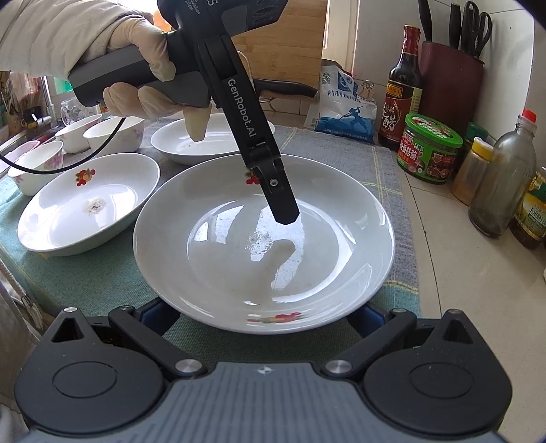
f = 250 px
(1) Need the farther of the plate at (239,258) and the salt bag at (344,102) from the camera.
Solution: salt bag
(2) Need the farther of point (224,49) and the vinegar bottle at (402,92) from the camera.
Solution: vinegar bottle at (402,92)
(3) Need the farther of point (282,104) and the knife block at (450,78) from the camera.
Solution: point (282,104)
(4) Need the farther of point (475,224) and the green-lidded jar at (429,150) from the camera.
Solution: green-lidded jar at (429,150)
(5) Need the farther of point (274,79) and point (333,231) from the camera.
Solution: point (274,79)
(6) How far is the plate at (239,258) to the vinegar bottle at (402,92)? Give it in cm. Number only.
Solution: 40.1
